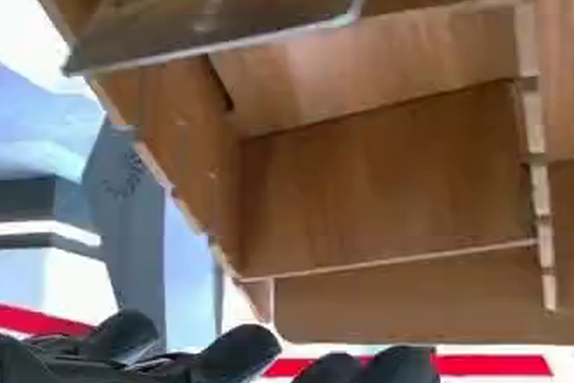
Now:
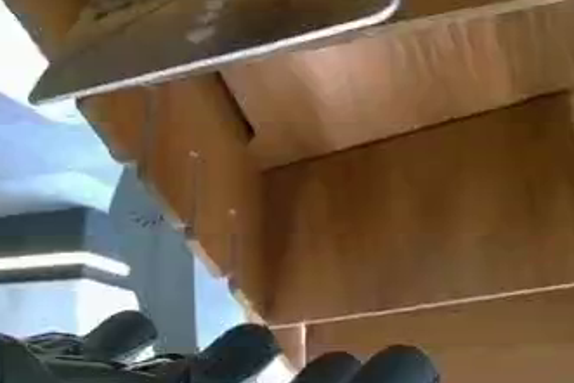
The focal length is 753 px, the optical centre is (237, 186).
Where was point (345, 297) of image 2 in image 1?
[311, 254]
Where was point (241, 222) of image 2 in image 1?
[220, 185]
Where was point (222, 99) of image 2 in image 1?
[207, 75]
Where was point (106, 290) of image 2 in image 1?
[76, 260]
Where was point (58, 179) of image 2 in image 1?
[27, 147]
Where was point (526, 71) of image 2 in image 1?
[473, 60]
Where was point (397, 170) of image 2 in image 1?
[360, 144]
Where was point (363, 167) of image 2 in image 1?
[330, 140]
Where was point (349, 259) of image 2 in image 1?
[315, 220]
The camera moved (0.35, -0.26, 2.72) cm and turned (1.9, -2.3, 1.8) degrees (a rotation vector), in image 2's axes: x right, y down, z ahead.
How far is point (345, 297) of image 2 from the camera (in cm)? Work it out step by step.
Match in image 1: (311, 254)
Lens distortion: small
Without the rotation = (311, 254) rotated by (-1.9, 2.3, -1.8) degrees = (344, 277)
Parallax in y = 277 − 297 = -20 px
Pixels from centre = 277 − 186 = 91 px
Depth = (focal length × move down − pixels from centre × move ahead) / parallax = (753 × (-0.26) − 91 × 2.72) / (-20) = (-195.78 − 247.52) / (-20) = -443.3 / (-20) = 22.2 cm
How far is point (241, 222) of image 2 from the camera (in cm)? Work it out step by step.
Match in image 1: (220, 185)
Lens distortion: small
Without the rotation = (220, 185) rotated by (-1.9, 2.3, -1.8) degrees = (251, 210)
Parallax in y = 210 − 222 = -12 px
Pixels from centre = 210 − 186 = 24 px
Depth = (focal length × move down − pixels from centre × move ahead) / parallax = (753 × (-0.26) − 24 × 2.72) / (-12) = (-195.78 − 65.28) / (-12) = -261.06 / (-12) = 21.8 cm
